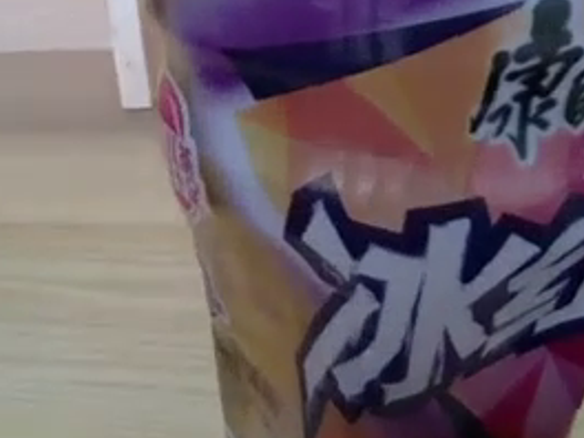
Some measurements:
Determine whether the spot at column 38, row 244 or the spot at column 326, row 315 is closer to the camera.
spot at column 326, row 315
distance from camera to the spot at column 25, row 45 (cm)? A rough figure will do. Just the number.
49
Please estimate how far the spot at column 326, row 315 lies from the spot at column 25, row 45. Give it in cm. A rough figure will do. Just the number.
48
